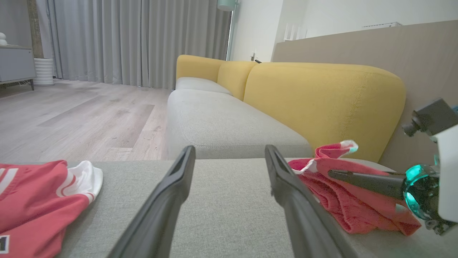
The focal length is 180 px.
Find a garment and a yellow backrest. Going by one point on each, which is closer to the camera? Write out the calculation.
Garment: pixel (48, 192), depth ≈ 18.9 cm
Yellow backrest: pixel (336, 101), depth ≈ 69.9 cm
Compare the depths: 18.9 < 69.9
Closer: garment
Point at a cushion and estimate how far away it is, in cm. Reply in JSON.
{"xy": [215, 123], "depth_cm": 70.3}
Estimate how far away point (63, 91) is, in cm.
219.4
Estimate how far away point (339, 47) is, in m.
1.054
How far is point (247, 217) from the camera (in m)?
0.244
